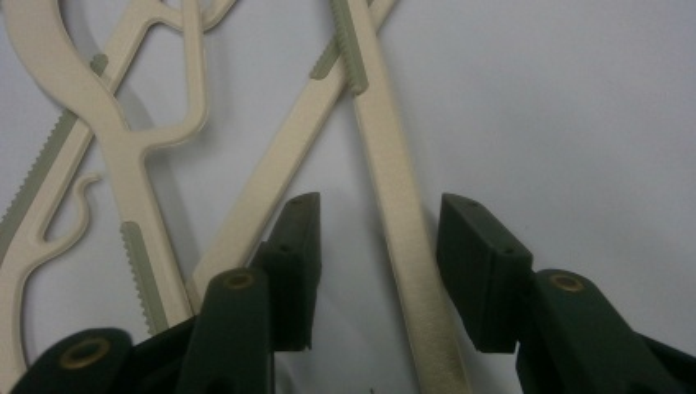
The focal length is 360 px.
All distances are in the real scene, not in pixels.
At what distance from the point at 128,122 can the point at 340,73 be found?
7.6cm

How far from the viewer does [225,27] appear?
0.14 meters

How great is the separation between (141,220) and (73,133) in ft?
0.15

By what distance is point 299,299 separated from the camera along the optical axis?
7.0cm

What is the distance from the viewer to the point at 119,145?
114 millimetres

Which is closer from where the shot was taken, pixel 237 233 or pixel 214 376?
pixel 214 376

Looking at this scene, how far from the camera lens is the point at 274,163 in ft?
0.38

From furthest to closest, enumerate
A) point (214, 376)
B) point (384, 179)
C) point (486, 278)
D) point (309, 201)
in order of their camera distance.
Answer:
point (384, 179) → point (309, 201) → point (486, 278) → point (214, 376)

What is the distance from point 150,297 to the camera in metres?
0.10

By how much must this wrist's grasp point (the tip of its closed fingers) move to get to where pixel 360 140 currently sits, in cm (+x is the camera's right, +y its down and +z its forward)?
(-0.4, -2.6, 0.8)

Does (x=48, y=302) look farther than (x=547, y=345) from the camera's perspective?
Yes

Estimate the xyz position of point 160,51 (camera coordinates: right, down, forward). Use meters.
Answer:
(-0.070, -0.054, 0.132)

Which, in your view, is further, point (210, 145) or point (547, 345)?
point (210, 145)

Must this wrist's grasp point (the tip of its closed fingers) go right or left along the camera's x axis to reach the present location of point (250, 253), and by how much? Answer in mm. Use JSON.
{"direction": "left", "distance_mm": 39}

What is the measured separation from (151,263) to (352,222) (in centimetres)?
6.0

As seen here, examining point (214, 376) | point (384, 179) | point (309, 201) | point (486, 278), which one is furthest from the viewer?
point (384, 179)

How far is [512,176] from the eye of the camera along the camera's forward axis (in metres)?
0.12

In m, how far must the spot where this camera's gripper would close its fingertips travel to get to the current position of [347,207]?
0.01

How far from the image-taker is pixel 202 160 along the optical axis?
12.0 cm

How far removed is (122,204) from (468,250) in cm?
10.1

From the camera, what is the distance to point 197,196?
116 millimetres

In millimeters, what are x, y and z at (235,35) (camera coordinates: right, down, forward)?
(-42, -61, 134)

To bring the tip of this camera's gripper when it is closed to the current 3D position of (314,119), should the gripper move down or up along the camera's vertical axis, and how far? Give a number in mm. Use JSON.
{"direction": "up", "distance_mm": 33}

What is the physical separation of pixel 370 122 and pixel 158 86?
7.8cm

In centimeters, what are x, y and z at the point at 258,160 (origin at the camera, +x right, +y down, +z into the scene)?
(-3.0, -1.2, 12.0)

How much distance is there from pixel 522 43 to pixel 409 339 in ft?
0.37

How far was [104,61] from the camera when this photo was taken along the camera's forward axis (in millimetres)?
128
